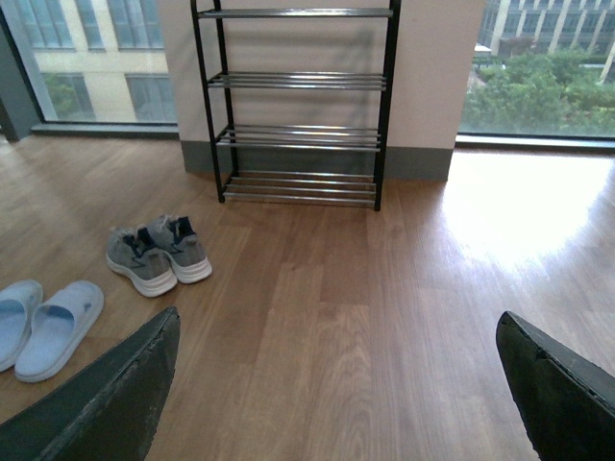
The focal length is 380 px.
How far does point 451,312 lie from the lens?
32.32 inches

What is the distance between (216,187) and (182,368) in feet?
2.554

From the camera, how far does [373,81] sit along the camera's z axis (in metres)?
1.134

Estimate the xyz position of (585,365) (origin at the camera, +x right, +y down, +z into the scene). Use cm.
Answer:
(5.5, 2.6, 7.5)

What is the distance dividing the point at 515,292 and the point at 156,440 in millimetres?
789

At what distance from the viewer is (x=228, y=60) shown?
118.5 cm

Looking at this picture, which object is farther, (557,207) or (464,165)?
(464,165)

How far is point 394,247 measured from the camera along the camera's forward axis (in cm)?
104.1

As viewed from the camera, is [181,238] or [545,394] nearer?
[545,394]

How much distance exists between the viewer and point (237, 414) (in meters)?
0.633

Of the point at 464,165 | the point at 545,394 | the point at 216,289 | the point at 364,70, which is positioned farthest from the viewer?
the point at 464,165

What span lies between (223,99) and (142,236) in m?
0.579

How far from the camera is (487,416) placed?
62.2 centimetres

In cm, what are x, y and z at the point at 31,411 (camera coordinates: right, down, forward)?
(-4.5, 2.9, 6.2)

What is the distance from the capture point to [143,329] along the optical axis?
0.085m

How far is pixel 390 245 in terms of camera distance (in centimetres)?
104.6

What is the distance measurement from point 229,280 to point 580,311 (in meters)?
0.786

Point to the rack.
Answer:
(298,105)
